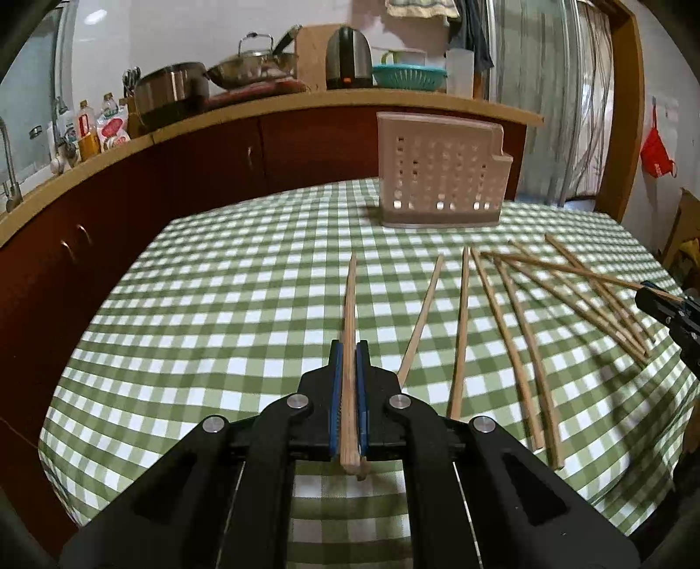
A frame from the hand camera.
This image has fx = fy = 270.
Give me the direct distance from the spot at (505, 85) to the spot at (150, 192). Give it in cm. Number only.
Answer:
177.1
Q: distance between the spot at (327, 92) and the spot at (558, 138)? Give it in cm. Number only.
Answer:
157.5
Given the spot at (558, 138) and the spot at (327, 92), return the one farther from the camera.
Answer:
spot at (558, 138)
